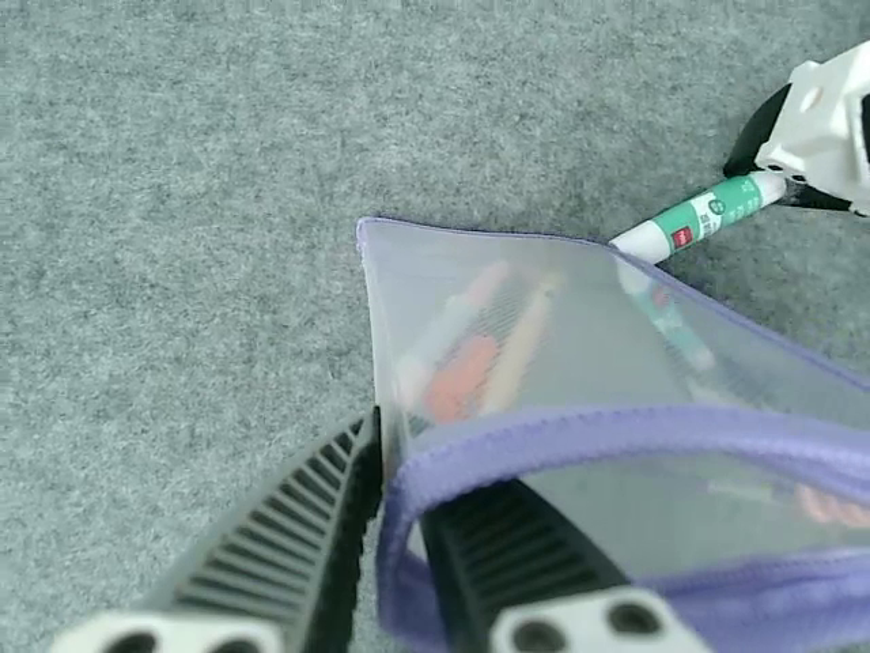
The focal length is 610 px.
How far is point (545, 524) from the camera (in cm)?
9.8
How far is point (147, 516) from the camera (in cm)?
27.3
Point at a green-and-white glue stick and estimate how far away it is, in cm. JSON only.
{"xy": [732, 200], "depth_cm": 28.1}
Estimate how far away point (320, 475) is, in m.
0.112
